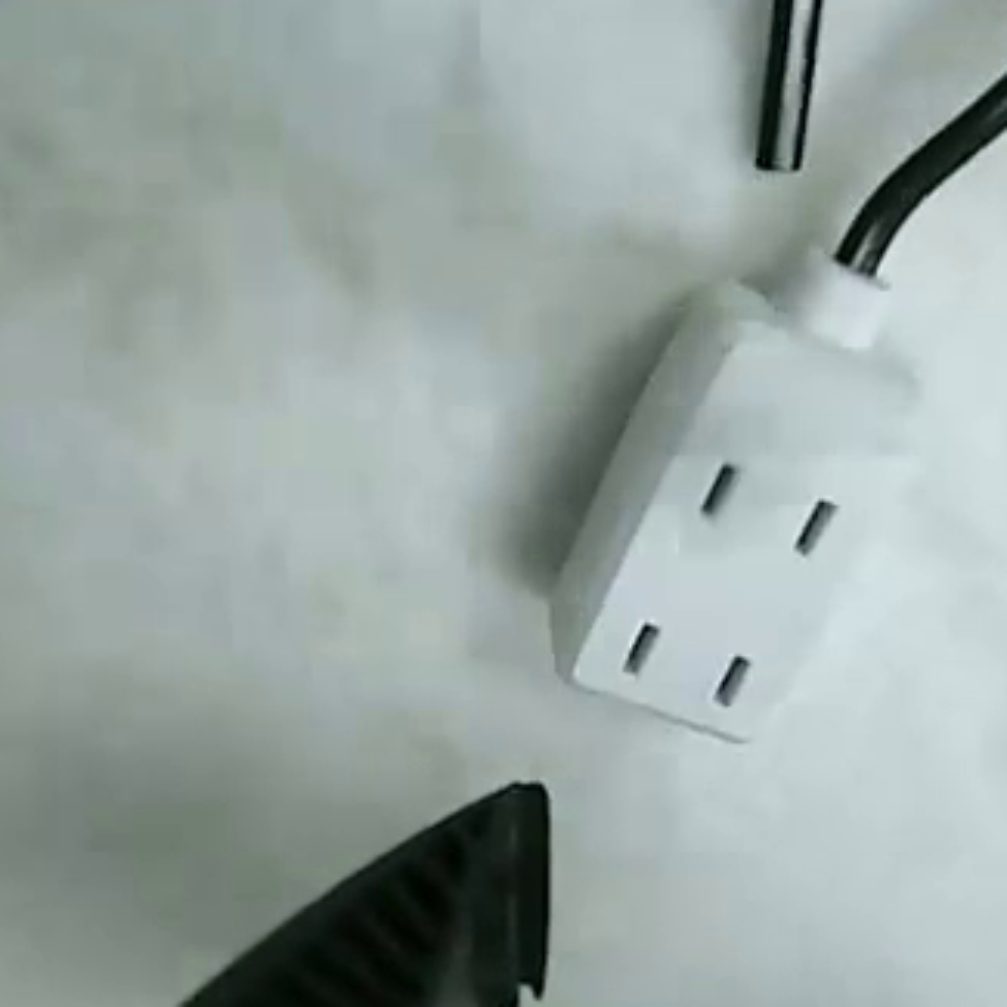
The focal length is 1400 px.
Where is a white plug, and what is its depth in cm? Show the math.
Position in the image: (763, 460)
Opposite edges: (641, 706), (857, 273)
Size in the image = sqrt((857 - 641)^2 + (706 - 273)^2) = 484 px
Real size ≈ 5.6 cm
Depth = focal length * real size / size in the image = 1400 * 5.6 / 484 = 16.2 cm
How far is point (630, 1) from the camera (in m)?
0.149
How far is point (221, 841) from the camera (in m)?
0.211
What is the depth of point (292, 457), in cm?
17.8
